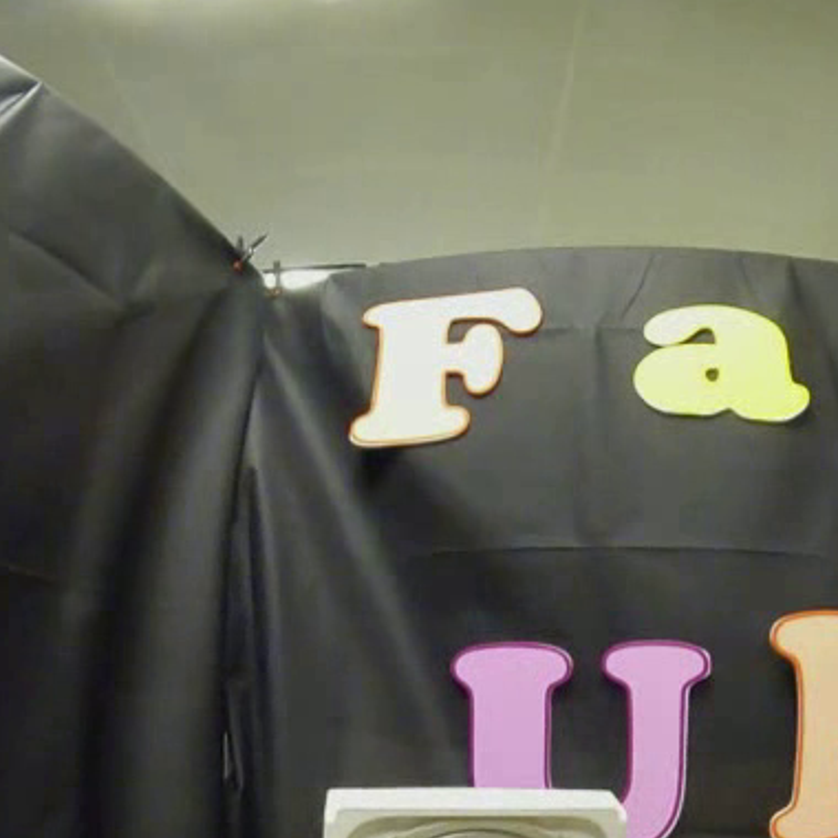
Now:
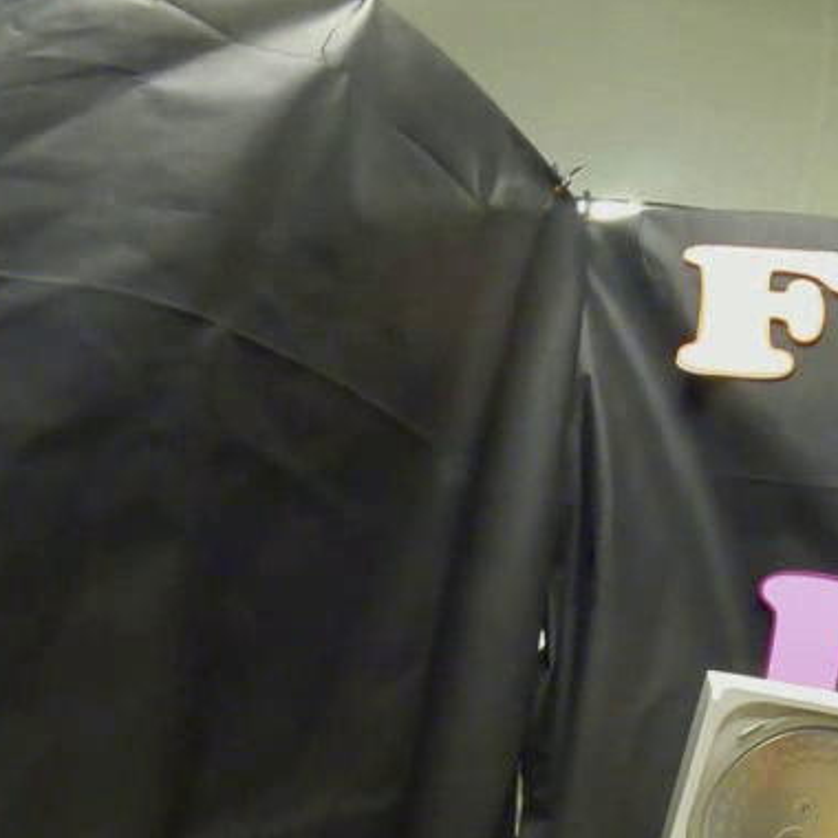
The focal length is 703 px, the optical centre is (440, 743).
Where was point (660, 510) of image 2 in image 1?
[333, 599]
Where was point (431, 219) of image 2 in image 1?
[46, 329]
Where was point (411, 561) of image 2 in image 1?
[32, 705]
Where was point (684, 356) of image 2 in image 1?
[357, 429]
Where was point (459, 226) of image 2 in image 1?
[85, 333]
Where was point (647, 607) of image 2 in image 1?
[330, 709]
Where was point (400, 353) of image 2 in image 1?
out of view
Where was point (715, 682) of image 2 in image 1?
[333, 803]
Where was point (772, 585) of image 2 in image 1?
[464, 663]
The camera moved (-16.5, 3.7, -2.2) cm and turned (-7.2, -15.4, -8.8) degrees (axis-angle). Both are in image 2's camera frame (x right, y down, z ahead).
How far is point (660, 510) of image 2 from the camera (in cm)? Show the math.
In image 1: (333, 599)
Lens distortion: too large to triangulate
Depth by eye ~ 90.9 cm
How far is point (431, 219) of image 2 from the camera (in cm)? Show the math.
In image 1: (46, 329)
Lens distortion: too large to triangulate
Depth by eye ~ 54.2 cm
